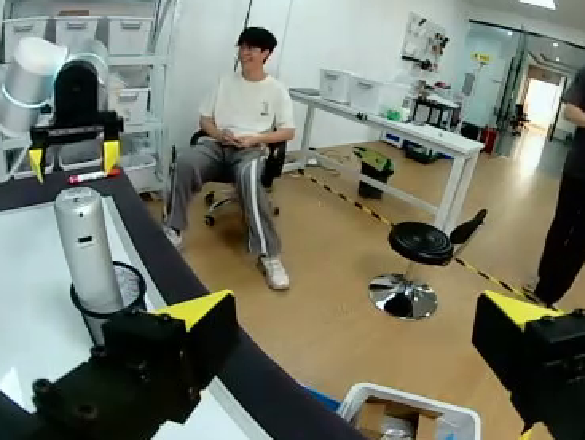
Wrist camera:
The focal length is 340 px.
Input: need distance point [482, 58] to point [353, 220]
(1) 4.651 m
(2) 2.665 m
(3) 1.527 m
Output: (1) 4.651 m
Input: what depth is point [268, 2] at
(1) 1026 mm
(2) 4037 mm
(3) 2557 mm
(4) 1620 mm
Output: (3) 2557 mm
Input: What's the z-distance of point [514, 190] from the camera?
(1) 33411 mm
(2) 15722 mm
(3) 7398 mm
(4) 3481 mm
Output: (4) 3481 mm
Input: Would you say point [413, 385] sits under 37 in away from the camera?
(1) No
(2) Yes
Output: (1) No
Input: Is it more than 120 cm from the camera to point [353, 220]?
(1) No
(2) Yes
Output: (2) Yes
